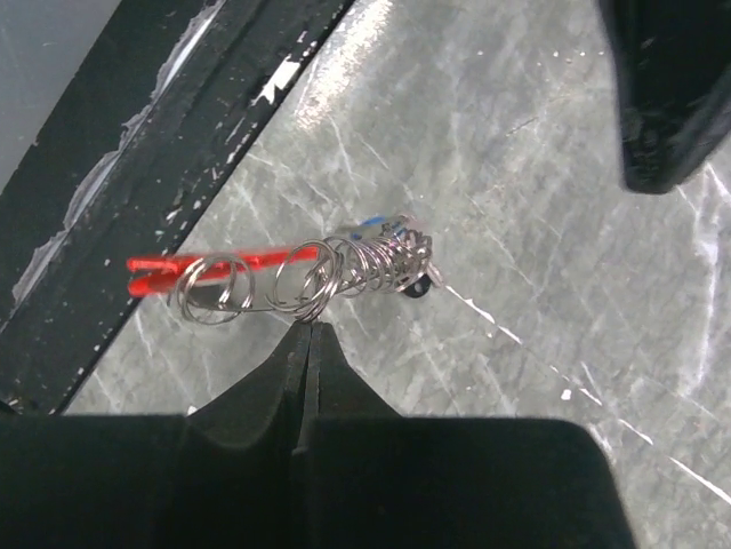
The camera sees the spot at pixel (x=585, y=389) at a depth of 32.2 centimetres.
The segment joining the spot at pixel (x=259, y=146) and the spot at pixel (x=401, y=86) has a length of 9.6 centimetres.
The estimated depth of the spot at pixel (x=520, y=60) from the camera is 30.5 centimetres.
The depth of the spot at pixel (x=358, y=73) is 30.8 centimetres.
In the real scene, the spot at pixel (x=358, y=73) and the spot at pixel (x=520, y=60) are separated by 9.8 centimetres, point to point.
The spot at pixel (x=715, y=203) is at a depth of 31.0 centimetres.
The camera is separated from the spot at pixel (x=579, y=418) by 32.4 centimetres.
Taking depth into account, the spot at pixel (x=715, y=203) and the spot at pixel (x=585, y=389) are 13.6 centimetres apart.
